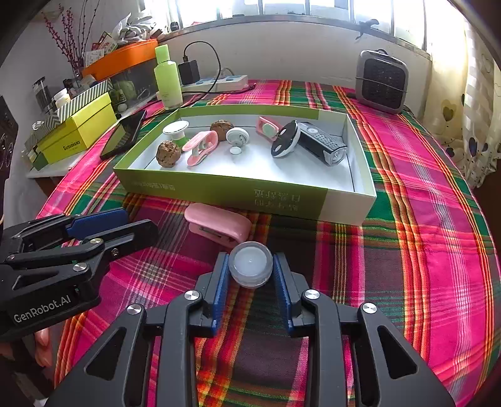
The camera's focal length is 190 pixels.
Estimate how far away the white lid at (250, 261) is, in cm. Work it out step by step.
Actual span ≈ 2.9 cm
Edge pixels: (250, 241), (250, 288)
Apparent span = 288 - 241 = 47 px
Distance from the camera = focal length * actual span / apparent span = 190 * 2.9 / 47 = 11.7 cm
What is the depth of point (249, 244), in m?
0.119
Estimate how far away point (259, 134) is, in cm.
23.3
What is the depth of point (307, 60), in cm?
43.6
